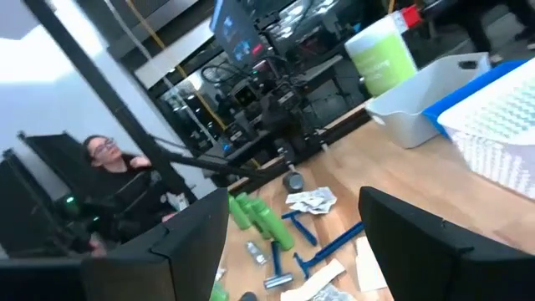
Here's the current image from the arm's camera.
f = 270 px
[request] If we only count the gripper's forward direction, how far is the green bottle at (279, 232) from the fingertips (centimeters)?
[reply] 26.8 cm.
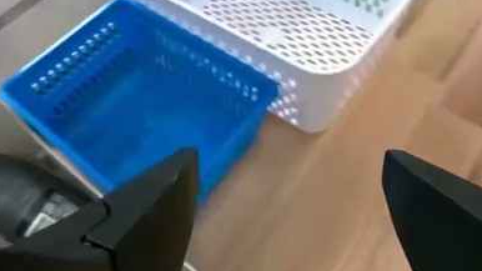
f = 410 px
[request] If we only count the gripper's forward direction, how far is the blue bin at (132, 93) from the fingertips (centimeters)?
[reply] 20.9 cm.
